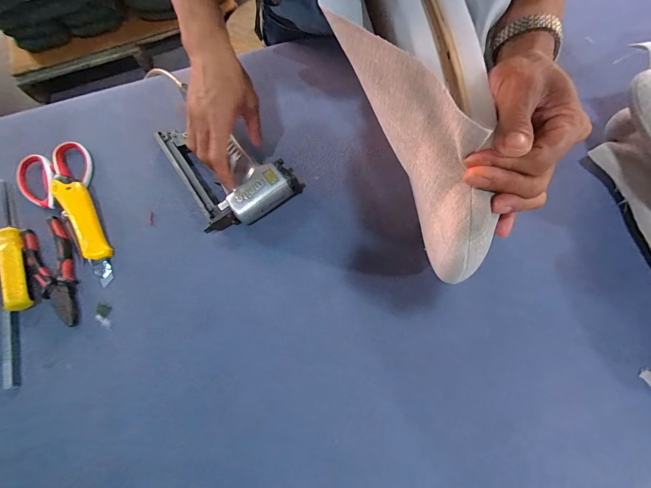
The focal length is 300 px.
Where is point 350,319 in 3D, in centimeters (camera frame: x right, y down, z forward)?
(3.2, 9.9, 39.2)

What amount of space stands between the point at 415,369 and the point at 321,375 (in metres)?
0.116

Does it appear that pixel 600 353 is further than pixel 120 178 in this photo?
No

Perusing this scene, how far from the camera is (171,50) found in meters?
1.417

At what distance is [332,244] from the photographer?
1.357ft

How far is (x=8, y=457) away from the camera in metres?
0.349

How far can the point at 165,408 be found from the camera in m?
0.357

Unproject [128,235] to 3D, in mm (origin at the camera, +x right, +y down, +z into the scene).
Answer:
(-270, -11, 409)

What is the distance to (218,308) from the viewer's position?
1.283ft

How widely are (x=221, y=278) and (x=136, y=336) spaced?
0.418 feet

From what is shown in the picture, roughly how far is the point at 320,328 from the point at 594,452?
0.344m

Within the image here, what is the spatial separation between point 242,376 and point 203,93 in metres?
0.336

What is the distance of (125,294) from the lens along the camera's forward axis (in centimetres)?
39.9

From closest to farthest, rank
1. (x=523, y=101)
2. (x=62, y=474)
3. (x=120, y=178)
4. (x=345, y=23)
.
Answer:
1. (x=523, y=101)
2. (x=345, y=23)
3. (x=62, y=474)
4. (x=120, y=178)

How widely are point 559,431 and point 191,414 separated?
43.3 cm

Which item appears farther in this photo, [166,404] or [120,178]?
[120,178]

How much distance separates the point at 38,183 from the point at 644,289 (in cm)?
83.8

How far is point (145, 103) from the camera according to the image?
492mm

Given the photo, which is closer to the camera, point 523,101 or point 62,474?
point 523,101

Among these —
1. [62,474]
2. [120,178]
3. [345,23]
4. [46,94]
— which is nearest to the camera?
[345,23]

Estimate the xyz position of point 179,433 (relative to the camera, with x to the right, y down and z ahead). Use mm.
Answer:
(-170, 221, 349)

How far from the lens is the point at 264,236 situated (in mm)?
412

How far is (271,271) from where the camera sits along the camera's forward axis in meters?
0.401
